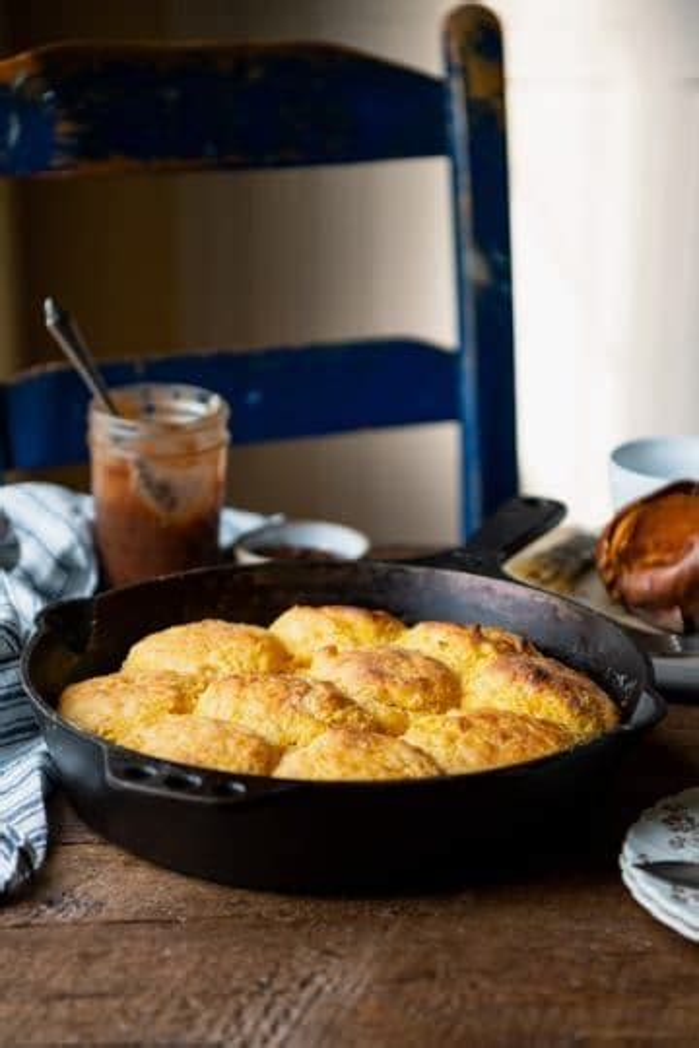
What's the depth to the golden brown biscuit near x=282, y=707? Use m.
Roughly 0.990 metres.
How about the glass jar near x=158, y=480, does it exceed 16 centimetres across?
No.
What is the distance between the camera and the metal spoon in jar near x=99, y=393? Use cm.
Roughly 126.3 centimetres.
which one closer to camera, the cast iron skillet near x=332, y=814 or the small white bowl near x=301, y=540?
The cast iron skillet.
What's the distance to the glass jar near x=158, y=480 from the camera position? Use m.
Roughly 1.251 metres.
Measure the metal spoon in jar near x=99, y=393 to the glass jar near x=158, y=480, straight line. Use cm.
Roughly 5.7 centimetres.
